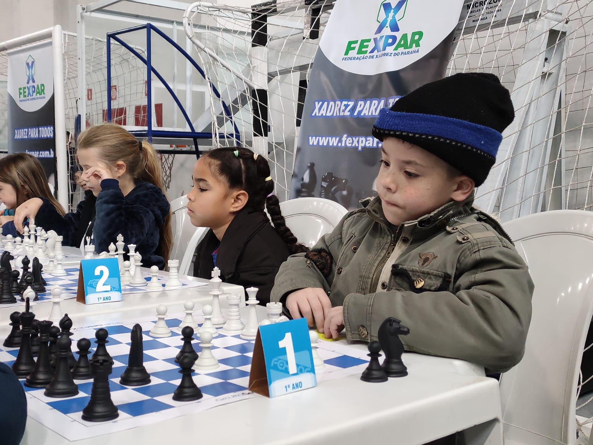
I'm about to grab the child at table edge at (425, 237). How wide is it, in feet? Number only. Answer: 1.1
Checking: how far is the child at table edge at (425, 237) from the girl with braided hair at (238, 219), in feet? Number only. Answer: 2.7
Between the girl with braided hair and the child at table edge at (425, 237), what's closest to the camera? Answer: child at table edge
